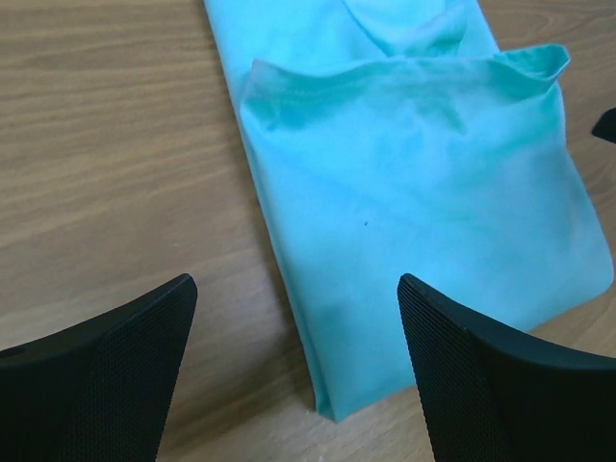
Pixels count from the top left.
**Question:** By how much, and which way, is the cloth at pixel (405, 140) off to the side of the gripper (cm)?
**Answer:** Just about 6.3 cm right.

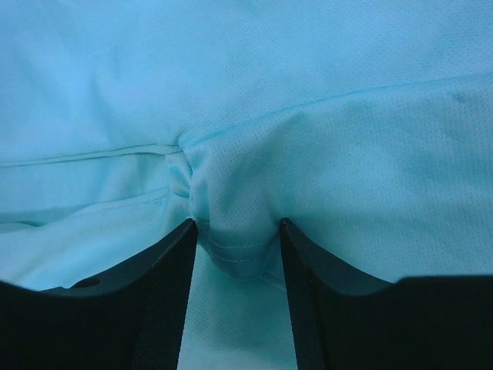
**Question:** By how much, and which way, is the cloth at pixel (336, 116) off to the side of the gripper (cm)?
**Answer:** Just about 4.7 cm right.

